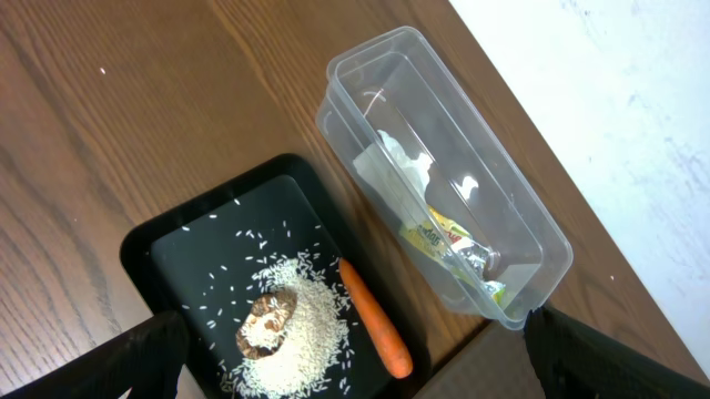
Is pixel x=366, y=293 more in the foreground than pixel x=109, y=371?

Nope.

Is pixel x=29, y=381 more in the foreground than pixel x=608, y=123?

Yep.

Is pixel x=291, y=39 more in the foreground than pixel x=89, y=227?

Nope.

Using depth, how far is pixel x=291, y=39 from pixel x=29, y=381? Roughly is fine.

Around 17 inches, point to point.

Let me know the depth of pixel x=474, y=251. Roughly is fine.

Pixel x=474, y=251 sits about 18 inches away.

